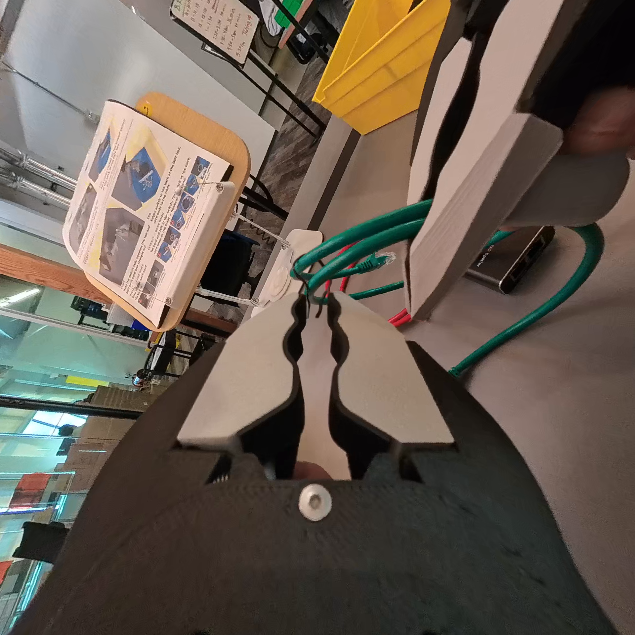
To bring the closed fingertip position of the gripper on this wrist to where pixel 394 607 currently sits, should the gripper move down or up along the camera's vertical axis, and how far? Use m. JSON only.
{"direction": "down", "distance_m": 0.052}

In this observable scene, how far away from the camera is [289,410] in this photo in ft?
0.237

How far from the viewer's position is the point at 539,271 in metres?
0.191

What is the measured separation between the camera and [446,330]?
23.2cm

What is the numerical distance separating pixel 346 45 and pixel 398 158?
22.7 centimetres

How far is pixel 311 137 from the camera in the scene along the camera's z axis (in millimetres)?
3017

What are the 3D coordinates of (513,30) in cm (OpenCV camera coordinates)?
(5.1, -7.4, 6.9)

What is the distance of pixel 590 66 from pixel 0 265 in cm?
299.2

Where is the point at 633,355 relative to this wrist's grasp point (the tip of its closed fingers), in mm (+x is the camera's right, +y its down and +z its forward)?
(170, 31, 1)

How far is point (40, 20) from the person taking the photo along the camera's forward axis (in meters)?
2.912

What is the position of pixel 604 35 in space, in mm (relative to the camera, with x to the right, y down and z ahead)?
(59, -59, 55)

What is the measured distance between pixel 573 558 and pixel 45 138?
502.7 cm

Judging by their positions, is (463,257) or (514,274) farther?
(514,274)

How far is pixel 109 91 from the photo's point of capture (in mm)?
3297

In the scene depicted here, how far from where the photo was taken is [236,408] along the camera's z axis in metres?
0.070

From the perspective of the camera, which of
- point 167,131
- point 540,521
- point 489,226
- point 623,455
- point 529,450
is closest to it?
point 540,521

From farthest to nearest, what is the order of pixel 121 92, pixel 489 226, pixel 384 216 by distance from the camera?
pixel 121 92
pixel 384 216
pixel 489 226

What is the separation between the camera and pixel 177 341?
15.161 feet

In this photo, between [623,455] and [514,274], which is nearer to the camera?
[623,455]

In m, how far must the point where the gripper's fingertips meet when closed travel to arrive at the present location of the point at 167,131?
0.448

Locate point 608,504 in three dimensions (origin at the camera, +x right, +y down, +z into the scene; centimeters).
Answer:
(14.6, 9.4, 13.4)

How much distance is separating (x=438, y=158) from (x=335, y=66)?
1.547ft

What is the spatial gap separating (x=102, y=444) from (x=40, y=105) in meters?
3.863

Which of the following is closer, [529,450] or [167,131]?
[529,450]

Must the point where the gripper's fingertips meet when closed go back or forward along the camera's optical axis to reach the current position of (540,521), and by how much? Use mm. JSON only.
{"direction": "back", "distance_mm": 93}

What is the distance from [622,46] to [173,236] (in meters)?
0.476

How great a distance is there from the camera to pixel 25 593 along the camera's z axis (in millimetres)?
3211
